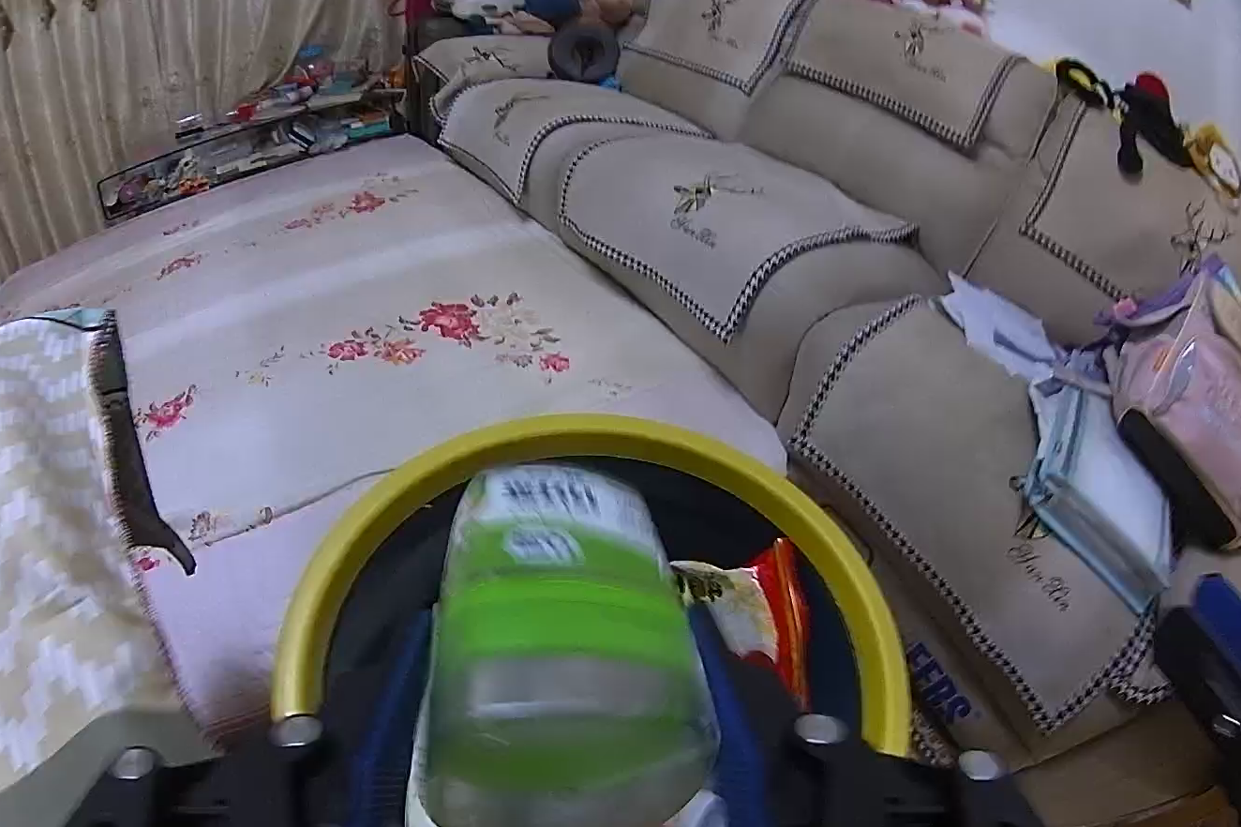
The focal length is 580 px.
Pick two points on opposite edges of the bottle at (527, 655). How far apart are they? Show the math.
Physical size ≈ 4.5 cm
Endpoints: (434, 650), (700, 665)
Size in the image = √((700 − 434)² + (665 − 650)²) = 266 px
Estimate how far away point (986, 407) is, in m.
0.600
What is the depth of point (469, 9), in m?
1.511
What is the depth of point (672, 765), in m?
0.084
